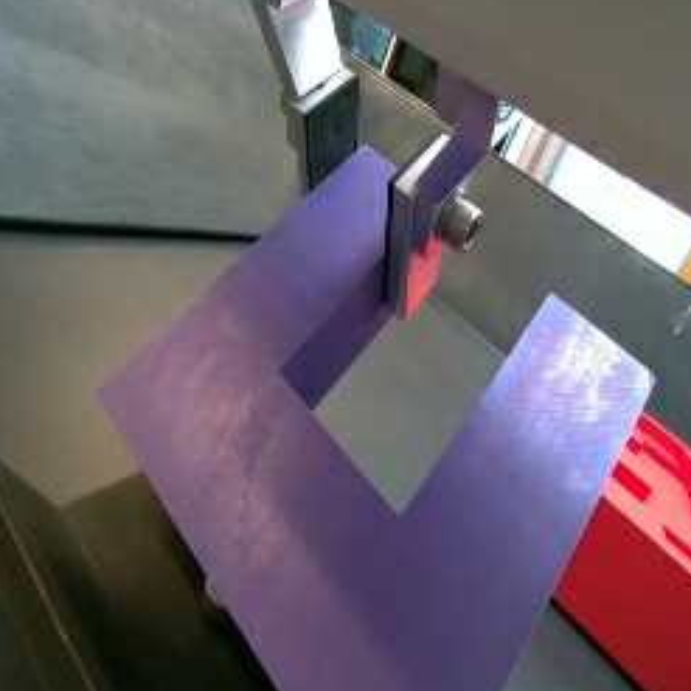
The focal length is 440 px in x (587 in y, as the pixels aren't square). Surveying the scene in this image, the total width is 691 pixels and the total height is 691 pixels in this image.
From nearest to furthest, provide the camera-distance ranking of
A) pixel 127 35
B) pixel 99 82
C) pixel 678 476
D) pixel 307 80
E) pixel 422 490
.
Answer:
pixel 422 490 → pixel 307 80 → pixel 99 82 → pixel 127 35 → pixel 678 476

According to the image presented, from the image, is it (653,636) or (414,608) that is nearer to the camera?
(414,608)

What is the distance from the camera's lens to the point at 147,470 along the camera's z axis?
0.484ft

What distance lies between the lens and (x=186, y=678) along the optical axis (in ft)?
0.385

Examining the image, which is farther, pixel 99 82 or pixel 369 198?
pixel 99 82

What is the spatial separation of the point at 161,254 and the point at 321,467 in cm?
20.0

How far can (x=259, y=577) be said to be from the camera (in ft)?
0.440

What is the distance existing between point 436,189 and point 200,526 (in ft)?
0.390

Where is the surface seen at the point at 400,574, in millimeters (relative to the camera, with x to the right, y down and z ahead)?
(16, 51, 130)

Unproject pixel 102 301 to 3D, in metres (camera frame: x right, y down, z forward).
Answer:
(-0.126, -0.017, 0.225)

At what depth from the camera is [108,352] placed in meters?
0.201

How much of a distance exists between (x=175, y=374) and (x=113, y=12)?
241mm

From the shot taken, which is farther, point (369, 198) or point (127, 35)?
point (127, 35)

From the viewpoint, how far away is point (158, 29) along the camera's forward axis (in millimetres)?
324

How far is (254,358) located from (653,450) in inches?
14.30

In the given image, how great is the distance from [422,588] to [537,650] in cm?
11.2

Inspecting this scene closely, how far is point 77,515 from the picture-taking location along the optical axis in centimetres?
13.4

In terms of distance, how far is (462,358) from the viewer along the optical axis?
44.4 cm

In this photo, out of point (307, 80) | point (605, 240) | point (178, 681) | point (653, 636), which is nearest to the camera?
point (178, 681)

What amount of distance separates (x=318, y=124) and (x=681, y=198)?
142mm

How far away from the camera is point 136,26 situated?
30.7 centimetres

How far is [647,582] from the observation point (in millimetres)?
208

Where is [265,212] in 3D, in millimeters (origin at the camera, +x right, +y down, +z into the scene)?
(-72, -90, 394)
